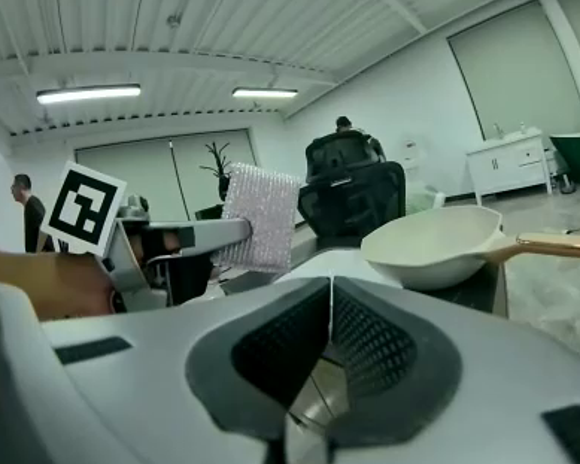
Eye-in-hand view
Q: Give me the range from the camera to the spot at pixel 234,11. [m]
A: approx. 1.57 meters
Q: How far from the camera would you say the spot at pixel 264,8 is? [m]
A: approx. 1.59 meters
Q: What is the depth value of the spot at pixel 148,85? [m]
A: approx. 2.57 meters
Q: What's the depth to the pan at 436,245? [m]
A: approx. 0.51 meters
Q: Camera-wise, the spot at pixel 364,58 or the spot at pixel 506,136, which is closer?
A: the spot at pixel 506,136
Q: Measure the straight-line distance from the pan at 436,245 to the spot at pixel 479,114. [m]
A: approx. 3.30 meters
Q: Estimate the real-world distance between the spot at pixel 234,11 and the spot at pixel 506,136. [m]
A: approx. 3.75 meters
